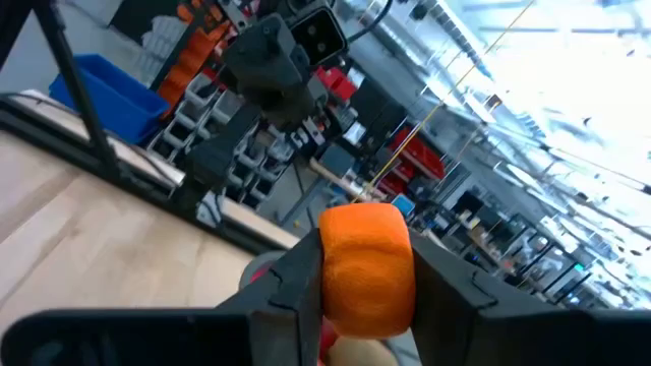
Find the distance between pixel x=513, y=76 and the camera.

Approximately 4.480 meters

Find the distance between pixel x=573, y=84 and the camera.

Approximately 3.792 meters

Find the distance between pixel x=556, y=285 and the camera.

Approximately 5.369 meters

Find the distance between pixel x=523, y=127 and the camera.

Approximately 5.029 meters

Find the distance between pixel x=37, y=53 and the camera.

Approximately 2.546 meters

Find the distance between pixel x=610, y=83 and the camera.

Approximately 3.356 meters

